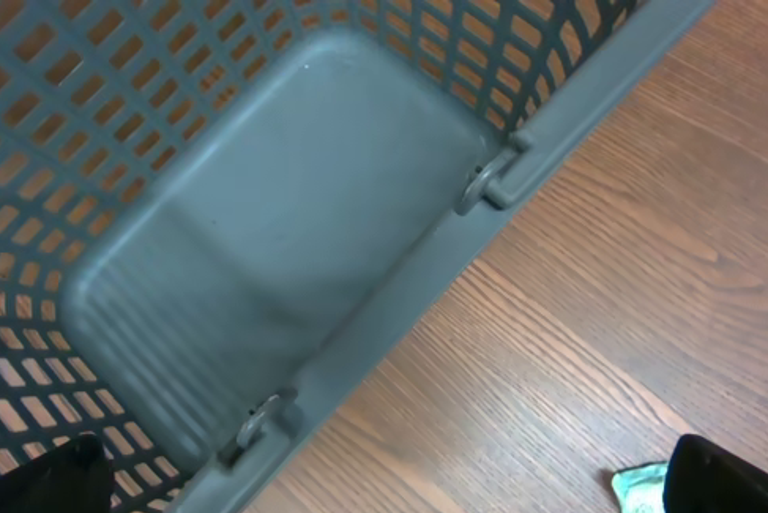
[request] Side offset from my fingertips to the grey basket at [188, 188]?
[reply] 155 mm left, roughly.
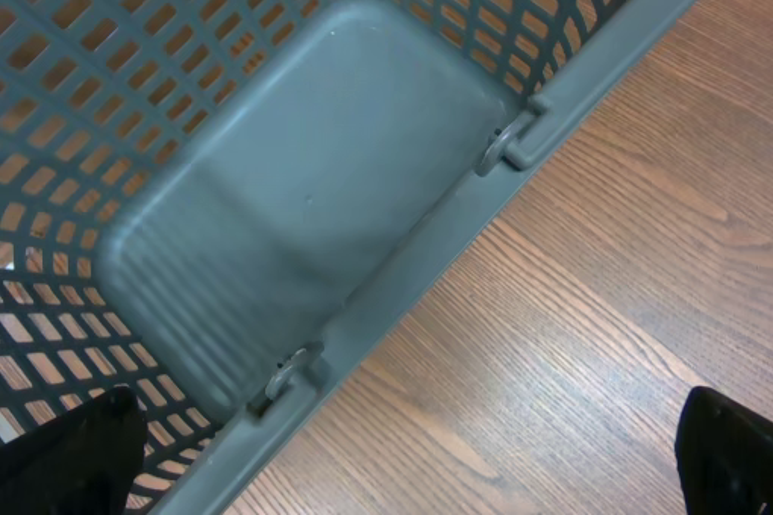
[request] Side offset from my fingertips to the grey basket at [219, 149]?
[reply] 155 mm left, roughly.
